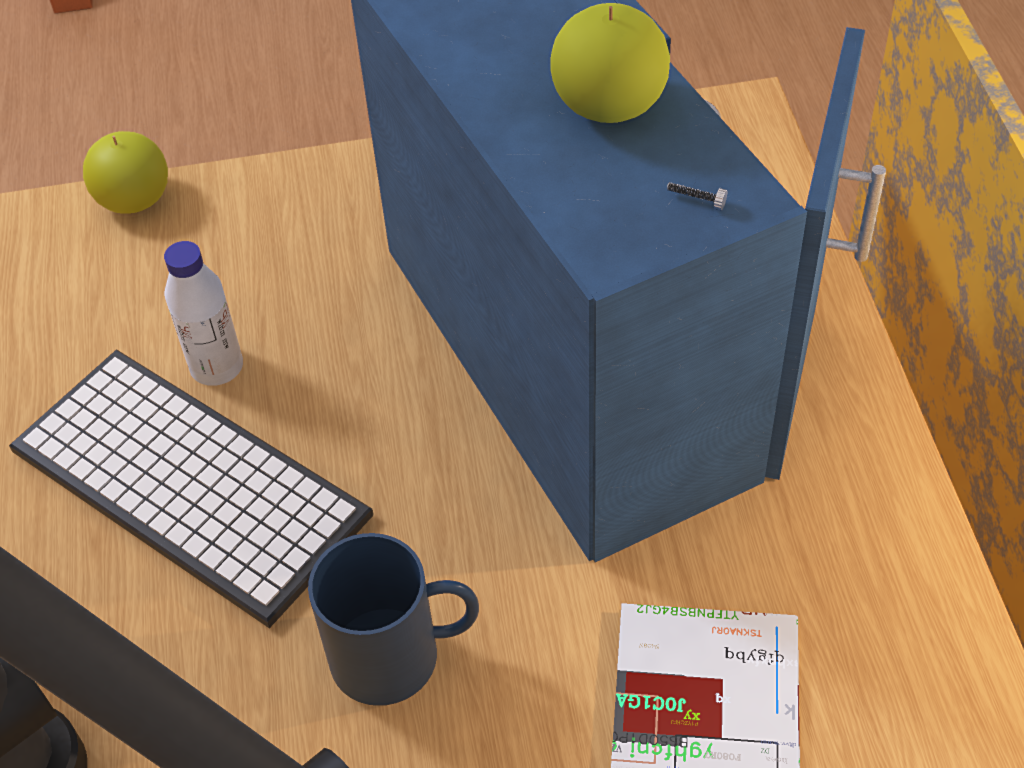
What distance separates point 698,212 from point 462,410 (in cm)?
37.8

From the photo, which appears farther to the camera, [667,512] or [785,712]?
[667,512]

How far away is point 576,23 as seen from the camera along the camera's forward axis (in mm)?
1039

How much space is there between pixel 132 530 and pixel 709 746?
50.0 cm

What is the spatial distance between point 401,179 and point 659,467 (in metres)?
0.342

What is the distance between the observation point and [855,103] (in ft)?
8.072

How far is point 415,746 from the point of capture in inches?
44.91

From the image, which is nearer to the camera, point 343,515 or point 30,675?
point 30,675

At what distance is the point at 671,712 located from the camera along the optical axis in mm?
1139

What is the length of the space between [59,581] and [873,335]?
734 mm

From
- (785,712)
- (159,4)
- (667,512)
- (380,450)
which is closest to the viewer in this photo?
(785,712)

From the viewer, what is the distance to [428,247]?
130.8cm

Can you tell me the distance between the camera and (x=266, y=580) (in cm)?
121.8

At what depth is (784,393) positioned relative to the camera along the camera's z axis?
1181 mm

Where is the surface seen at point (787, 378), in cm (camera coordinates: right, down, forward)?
(21.1, -0.4, 116.6)

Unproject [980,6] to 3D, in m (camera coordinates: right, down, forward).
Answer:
(0.799, -0.644, 2.596)

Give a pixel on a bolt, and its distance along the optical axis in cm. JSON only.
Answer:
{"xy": [700, 194], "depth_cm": 102.2}

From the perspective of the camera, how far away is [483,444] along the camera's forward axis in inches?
51.55

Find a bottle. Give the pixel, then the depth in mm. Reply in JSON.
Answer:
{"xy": [201, 316], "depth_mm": 1288}
